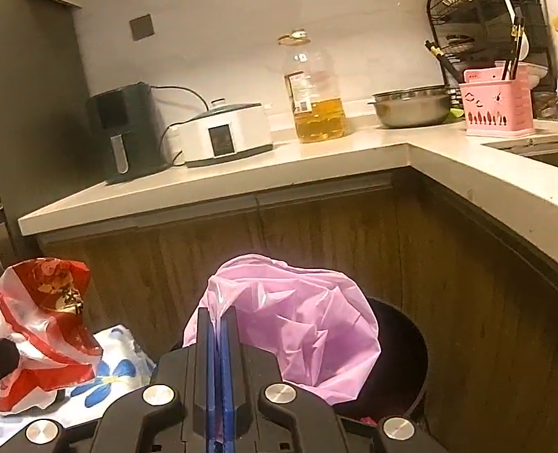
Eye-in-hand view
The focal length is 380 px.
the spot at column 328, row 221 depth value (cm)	81.4
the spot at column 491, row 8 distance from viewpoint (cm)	83.4
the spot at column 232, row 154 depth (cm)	100.3
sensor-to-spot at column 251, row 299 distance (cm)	13.0
